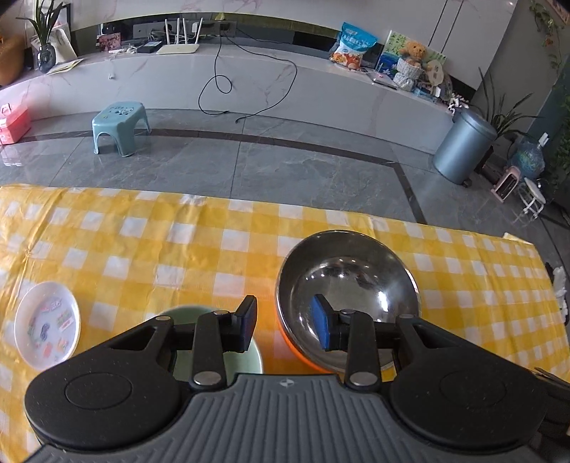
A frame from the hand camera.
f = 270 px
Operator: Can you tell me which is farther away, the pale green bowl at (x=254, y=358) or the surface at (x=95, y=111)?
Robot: the surface at (x=95, y=111)
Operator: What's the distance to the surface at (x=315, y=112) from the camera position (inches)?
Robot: 47.5in
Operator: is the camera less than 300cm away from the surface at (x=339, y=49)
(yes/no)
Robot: yes
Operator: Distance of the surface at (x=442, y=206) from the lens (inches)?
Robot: 43.3in
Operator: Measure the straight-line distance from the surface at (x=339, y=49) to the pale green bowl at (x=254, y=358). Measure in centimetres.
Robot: 143.8cm
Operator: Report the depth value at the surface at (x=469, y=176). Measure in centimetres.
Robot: 135.8cm
